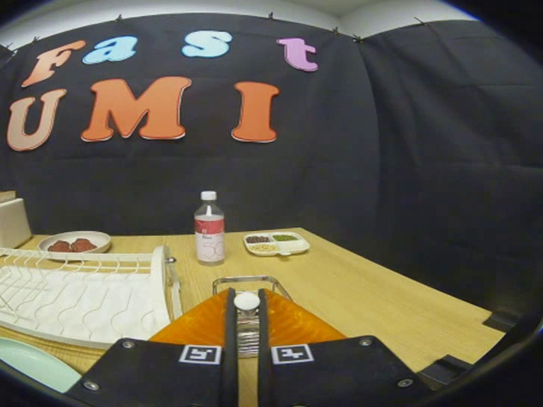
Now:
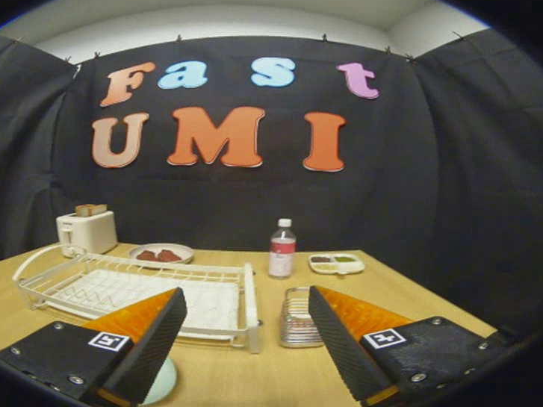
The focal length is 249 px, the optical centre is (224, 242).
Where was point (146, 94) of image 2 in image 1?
[69, 70]
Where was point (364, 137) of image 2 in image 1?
[299, 107]
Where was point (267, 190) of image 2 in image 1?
[191, 165]
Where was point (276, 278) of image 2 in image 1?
[206, 265]
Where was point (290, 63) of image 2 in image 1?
[226, 36]
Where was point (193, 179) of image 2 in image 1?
[110, 156]
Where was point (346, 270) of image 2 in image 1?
[288, 251]
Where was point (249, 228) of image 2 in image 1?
[173, 207]
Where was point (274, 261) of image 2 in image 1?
[201, 243]
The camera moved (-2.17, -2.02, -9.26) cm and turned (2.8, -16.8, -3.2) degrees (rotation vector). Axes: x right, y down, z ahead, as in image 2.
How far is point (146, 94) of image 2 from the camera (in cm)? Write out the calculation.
Same point in image 1: (69, 70)
Lens distortion: too large to triangulate
Depth ≈ 83.0 cm
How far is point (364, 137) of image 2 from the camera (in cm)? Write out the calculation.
Same point in image 1: (299, 107)
Lens distortion: too large to triangulate
Depth ≈ 69.6 cm
